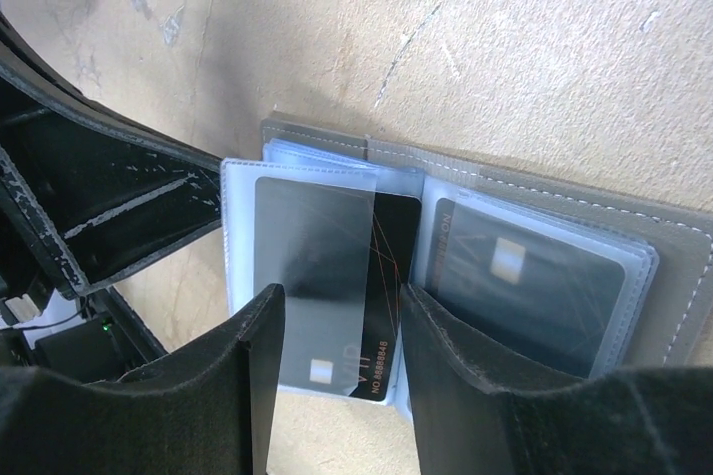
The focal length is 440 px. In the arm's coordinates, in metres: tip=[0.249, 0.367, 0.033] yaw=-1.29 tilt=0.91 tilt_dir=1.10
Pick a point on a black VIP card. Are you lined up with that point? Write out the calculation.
Black VIP card: pixel (527, 287)
Where the gripper would land if lowered straight down: (345, 289)
Gap right in the image ≈ 0.059 m
Gap up in the image ≈ 0.016 m
Image right, in the arm's axes = (cos(yaw), sin(yaw)) = (cos(-1.29), sin(-1.29)) = (0.277, -0.961)
Image up, in the arm's axes = (-sin(yaw), cos(yaw)) = (0.961, 0.277)
Move = gap right · image right + gap up · image up = 0.059 · (0.277, -0.961) + 0.016 · (0.961, 0.277) = (0.032, -0.052) m
New position = tip + move = (0.249, 0.367) + (0.032, -0.052) = (0.281, 0.315) m
Distance to move = √(0.032² + (-0.052)²) = 0.061 m
Lined up (within 0.02 m)? 0.061 ≥ 0.02, so no
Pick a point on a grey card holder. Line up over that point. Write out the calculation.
Grey card holder: pixel (695, 239)
Where the gripper would land if lowered straight down: (345, 289)
Gap right in the image ≈ 0.090 m
Gap up in the image ≈ 0.033 m
Image right, in the arm's axes = (cos(yaw), sin(yaw)) = (cos(-1.29), sin(-1.29)) = (0.277, -0.961)
Image up, in the arm's axes = (-sin(yaw), cos(yaw)) = (0.961, 0.277)
Move = gap right · image right + gap up · image up = 0.090 · (0.277, -0.961) + 0.033 · (0.961, 0.277) = (0.057, -0.077) m
New position = tip + move = (0.249, 0.367) + (0.057, -0.077) = (0.306, 0.290) m
Distance to move = √(0.057² + (-0.077)²) = 0.096 m
Lined up before the move (within 0.02 m)? 0.096 ≥ 0.02, so no
